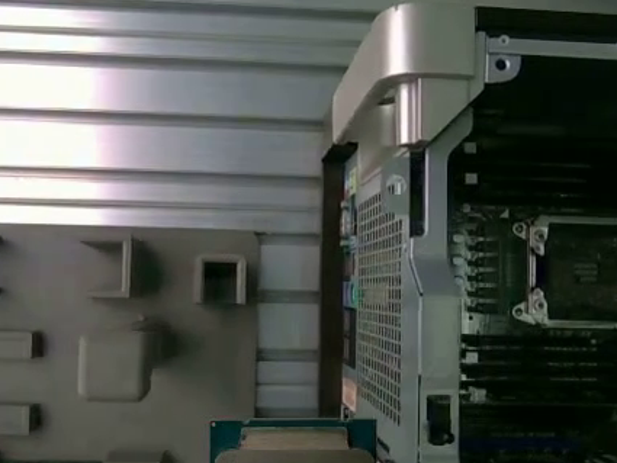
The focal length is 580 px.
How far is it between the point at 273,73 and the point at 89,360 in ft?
0.823

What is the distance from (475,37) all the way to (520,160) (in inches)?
6.89

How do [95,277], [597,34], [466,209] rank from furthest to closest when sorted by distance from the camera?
[466,209], [95,277], [597,34]

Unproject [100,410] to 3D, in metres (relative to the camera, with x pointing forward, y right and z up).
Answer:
(0.363, -0.137, -0.118)

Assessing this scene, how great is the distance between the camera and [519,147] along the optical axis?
40.4 centimetres

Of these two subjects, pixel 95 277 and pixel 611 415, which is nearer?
pixel 95 277

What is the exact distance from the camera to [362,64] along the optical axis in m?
0.281

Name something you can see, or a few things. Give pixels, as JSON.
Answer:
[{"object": "fixture plate", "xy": [74, 367]}]

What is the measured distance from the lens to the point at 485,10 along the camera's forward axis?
0.247 m

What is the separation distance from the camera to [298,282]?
1.304 ft

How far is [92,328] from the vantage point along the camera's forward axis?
1.204 ft

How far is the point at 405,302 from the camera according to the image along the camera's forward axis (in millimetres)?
249

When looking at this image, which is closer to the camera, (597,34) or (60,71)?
(597,34)

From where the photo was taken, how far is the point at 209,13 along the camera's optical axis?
1.339 ft

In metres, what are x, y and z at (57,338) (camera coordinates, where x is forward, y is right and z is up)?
(0.363, -0.165, -0.071)

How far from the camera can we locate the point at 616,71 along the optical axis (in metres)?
0.273

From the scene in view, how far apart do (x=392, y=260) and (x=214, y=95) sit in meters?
0.198

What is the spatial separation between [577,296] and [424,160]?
208mm
